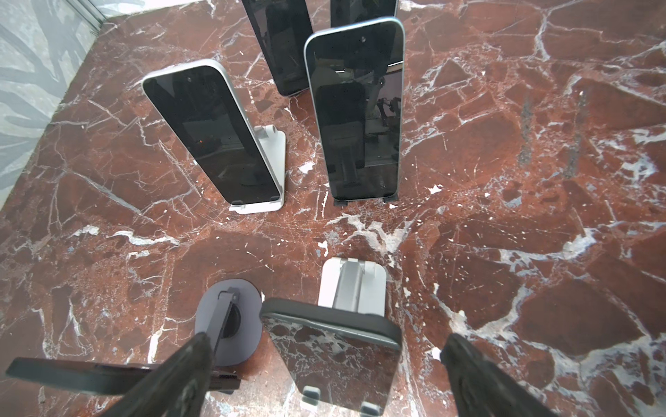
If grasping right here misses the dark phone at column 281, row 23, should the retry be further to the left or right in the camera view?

left

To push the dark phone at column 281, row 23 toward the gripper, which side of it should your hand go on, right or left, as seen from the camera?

left

